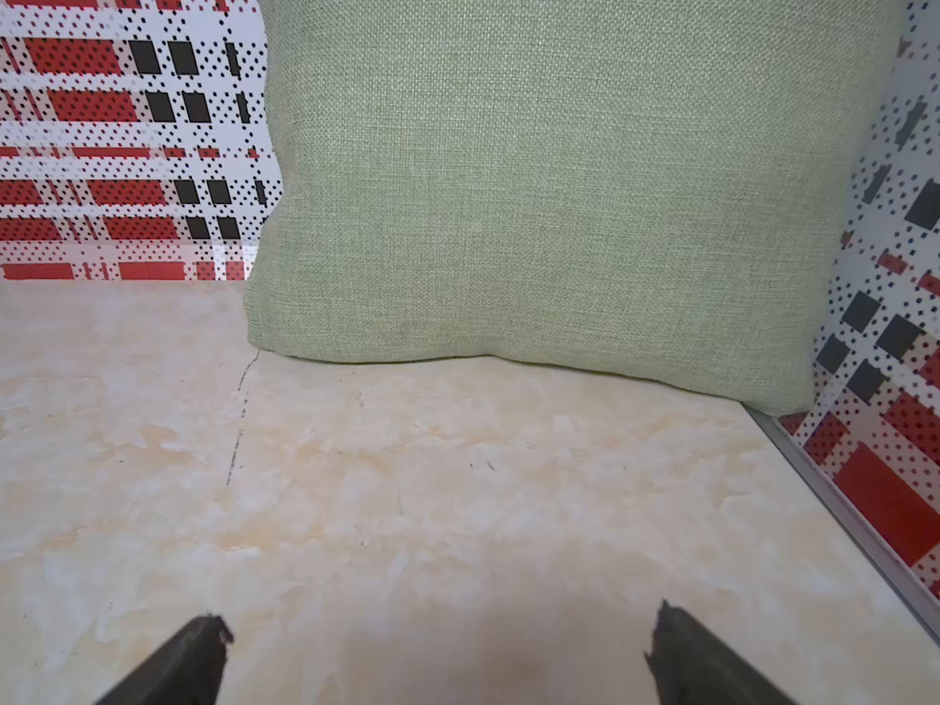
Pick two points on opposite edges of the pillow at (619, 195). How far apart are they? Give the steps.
True size ~ 33.7 cm
Edges: (283, 178), (843, 207)
Apparent size = sqrt((843 - 283)**2 + (207 - 178)**2) = 561 px
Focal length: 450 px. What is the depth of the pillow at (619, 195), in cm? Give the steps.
Depth = focal length * true size / apparent size = 450 * 33.7 / 561 = 27.0 cm
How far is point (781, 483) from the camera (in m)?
0.28
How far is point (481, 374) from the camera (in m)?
0.35
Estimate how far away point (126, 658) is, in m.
0.19
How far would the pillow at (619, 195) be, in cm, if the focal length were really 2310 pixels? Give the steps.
Depth = focal length * true size / apparent size = 2310 * 33.7 / 561 = 138.8 cm
